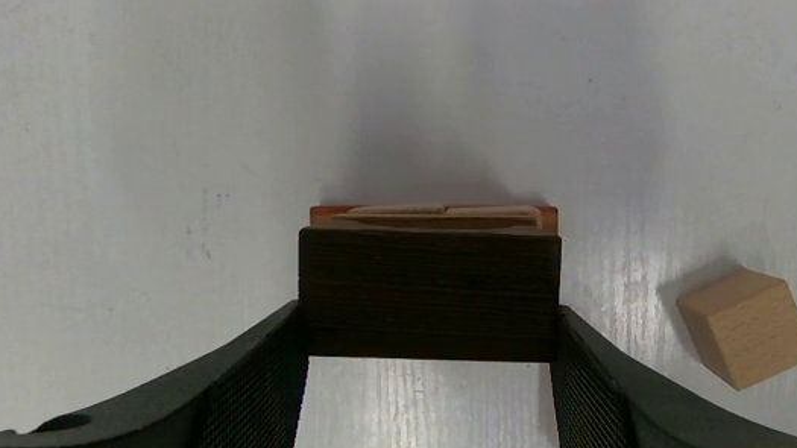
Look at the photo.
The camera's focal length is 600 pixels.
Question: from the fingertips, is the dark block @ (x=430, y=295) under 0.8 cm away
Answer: No.

